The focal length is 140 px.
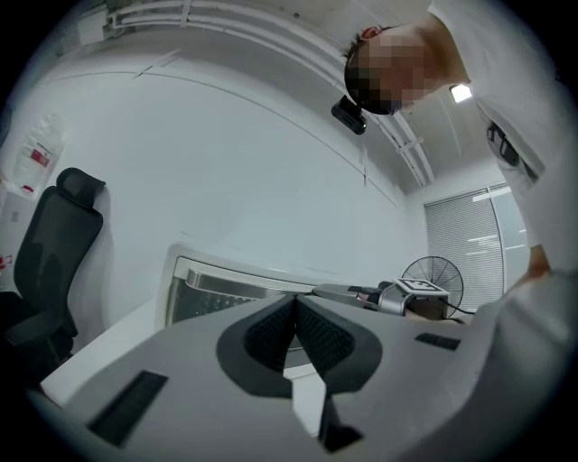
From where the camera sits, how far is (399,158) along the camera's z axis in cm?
178.9

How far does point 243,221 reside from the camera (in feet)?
2.227

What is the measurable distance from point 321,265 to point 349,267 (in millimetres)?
285

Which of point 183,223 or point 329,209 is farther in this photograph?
point 329,209

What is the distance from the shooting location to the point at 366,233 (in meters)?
1.151

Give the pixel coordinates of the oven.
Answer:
(221, 291)

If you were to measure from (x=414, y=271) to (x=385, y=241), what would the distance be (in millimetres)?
583

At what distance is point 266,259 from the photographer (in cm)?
70.5

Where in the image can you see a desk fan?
(433, 275)

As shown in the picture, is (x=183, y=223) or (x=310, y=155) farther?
(x=310, y=155)

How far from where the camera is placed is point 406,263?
156.7 centimetres

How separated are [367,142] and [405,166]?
103.4 centimetres

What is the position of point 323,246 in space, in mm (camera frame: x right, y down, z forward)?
(226, 113, 897)

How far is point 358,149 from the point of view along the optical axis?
55.39 inches

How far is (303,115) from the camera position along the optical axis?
3.476ft

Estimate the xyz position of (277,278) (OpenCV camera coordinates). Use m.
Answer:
(-0.023, 0.087, 0.235)

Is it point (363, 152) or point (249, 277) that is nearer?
point (249, 277)

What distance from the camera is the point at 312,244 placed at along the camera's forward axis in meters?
0.854

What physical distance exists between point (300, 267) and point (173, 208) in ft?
2.431
